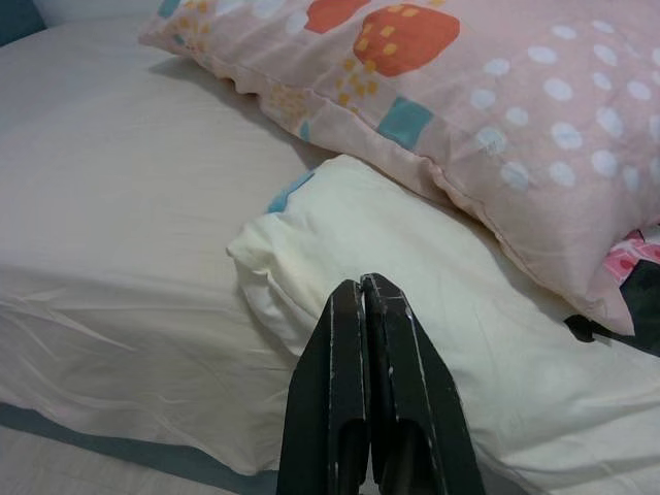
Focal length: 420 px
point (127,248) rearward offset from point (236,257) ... 0.09 metres
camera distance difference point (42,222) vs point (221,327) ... 0.08 metres
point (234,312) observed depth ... 0.31 metres
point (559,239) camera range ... 0.22 metres
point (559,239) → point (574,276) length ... 0.02 metres
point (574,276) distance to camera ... 0.21 metres
